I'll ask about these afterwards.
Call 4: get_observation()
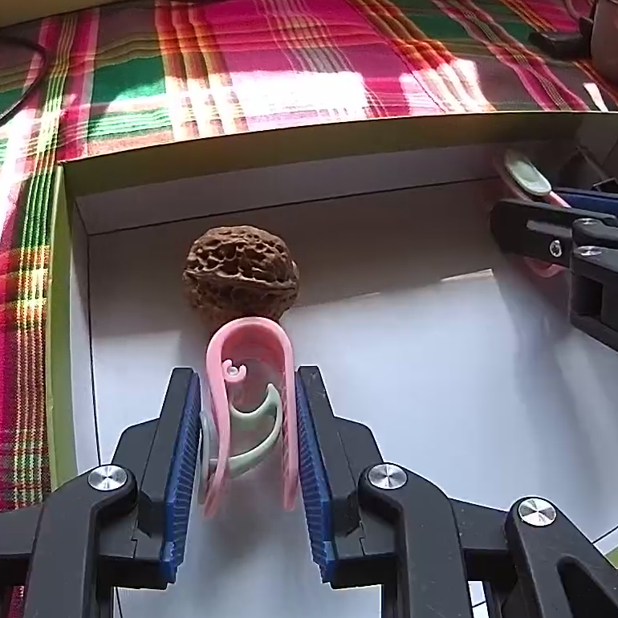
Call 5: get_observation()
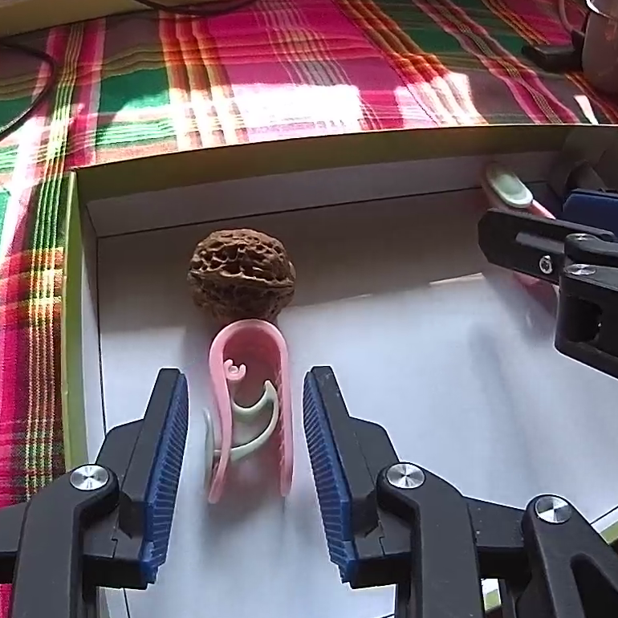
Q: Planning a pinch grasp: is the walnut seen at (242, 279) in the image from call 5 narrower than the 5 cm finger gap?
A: yes
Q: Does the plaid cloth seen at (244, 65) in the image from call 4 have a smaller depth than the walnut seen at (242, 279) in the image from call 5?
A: no
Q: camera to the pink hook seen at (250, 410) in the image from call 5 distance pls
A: roughly 12.7 cm
